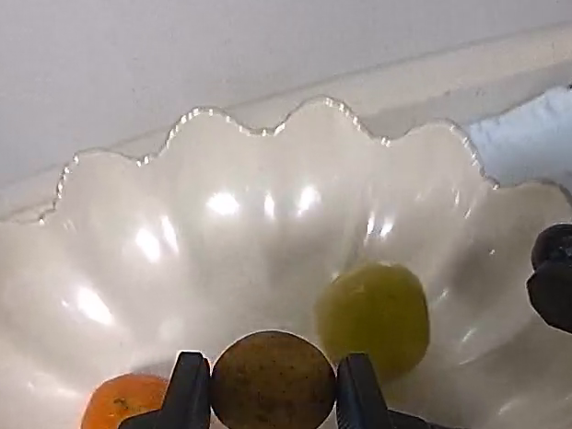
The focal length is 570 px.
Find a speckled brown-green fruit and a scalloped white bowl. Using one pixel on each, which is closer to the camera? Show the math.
Speckled brown-green fruit: pixel (271, 381), depth ≈ 11.1 cm
Scalloped white bowl: pixel (199, 244), depth ≈ 28.0 cm
Depths: 11.1 < 28.0
Answer: speckled brown-green fruit
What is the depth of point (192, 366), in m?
0.114
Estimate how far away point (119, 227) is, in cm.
27.0
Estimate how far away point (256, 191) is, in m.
0.283
